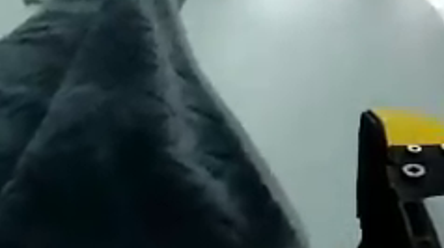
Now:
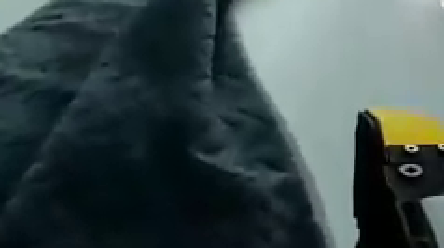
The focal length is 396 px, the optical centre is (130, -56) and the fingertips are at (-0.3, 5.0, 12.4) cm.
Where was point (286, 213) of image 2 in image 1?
[244, 199]
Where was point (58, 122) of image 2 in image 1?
[34, 134]
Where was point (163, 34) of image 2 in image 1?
[131, 39]
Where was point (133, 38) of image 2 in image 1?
[100, 44]
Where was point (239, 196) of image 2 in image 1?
[199, 190]
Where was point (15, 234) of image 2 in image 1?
out of view
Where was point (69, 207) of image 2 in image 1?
[44, 216]
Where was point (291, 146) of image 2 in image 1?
[242, 139]
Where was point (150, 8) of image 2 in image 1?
[120, 14]
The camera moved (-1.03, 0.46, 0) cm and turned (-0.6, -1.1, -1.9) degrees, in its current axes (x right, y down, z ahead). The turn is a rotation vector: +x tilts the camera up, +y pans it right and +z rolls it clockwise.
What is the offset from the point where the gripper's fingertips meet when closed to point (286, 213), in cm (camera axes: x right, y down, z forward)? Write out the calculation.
Same point in image 1: (244, 199)
Lens distortion: too large to triangulate
Depth ≈ 14.3 cm
Right of the camera ≈ 7.3 cm
Down from the camera ≈ 12.6 cm
Offset = (right, down, depth) − fingertips = (7.3, 12.6, 14.3) − (-0.3, 5.0, 12.4) = (7.6, 7.6, 1.9) cm
Between the fingers? no
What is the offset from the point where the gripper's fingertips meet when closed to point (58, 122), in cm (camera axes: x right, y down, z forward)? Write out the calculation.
Same point in image 1: (34, 134)
Lens distortion: too large to triangulate
Depth ≈ 22.5 cm
Right of the camera ≈ -4.4 cm
Down from the camera ≈ 11.0 cm
Offset = (right, down, depth) − fingertips = (-4.4, 11.0, 22.5) − (-0.3, 5.0, 12.4) = (-4.1, 6.0, 10.1) cm
Between the fingers? no
